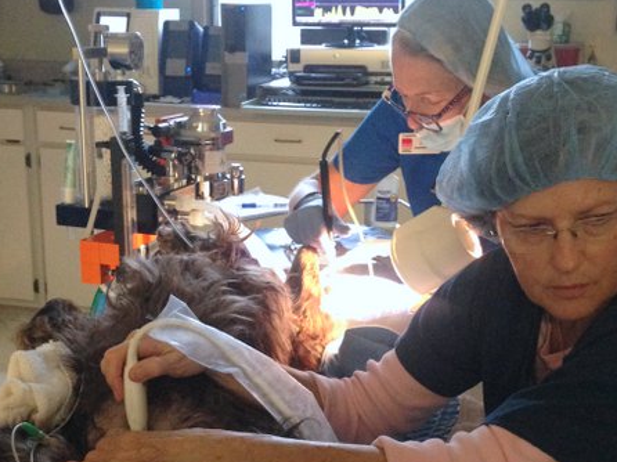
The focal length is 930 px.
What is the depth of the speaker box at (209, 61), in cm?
411.3
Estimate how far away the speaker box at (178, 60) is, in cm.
407.8
